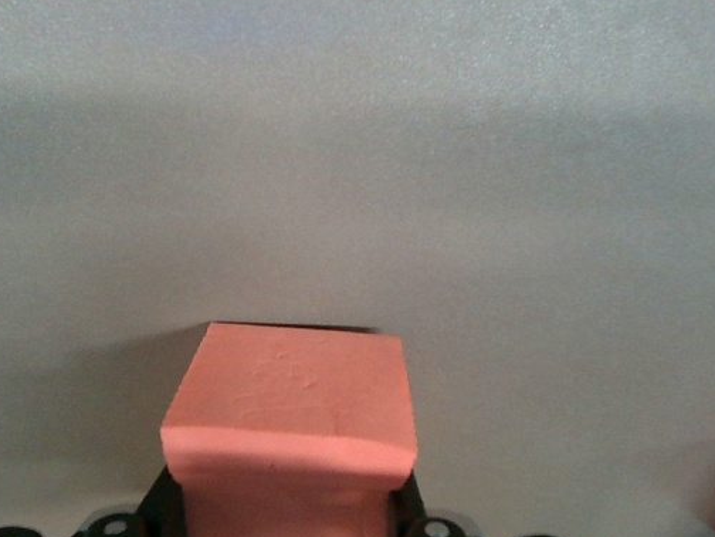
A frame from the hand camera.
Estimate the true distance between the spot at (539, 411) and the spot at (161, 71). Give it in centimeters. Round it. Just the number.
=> 18
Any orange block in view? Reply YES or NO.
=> YES
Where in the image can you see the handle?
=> no handle visible
